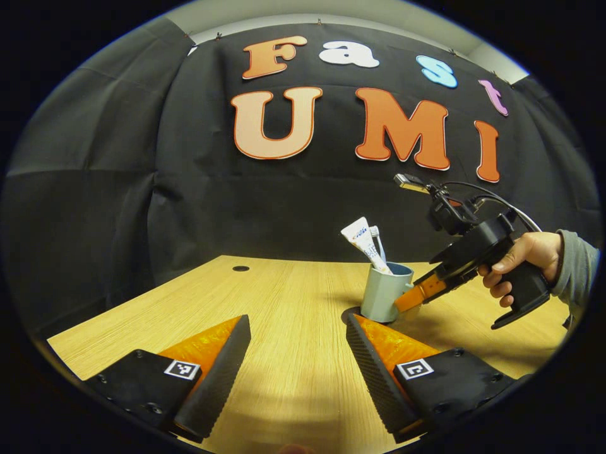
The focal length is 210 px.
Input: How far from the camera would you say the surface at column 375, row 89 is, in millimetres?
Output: 539 millimetres
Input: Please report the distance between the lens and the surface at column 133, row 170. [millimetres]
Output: 444 millimetres
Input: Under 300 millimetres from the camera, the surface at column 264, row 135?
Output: No
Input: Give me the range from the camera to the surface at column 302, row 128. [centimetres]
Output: 60.0 centimetres
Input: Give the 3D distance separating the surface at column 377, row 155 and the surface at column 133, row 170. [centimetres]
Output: 79.1 centimetres
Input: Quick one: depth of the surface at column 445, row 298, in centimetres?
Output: 41.0 centimetres
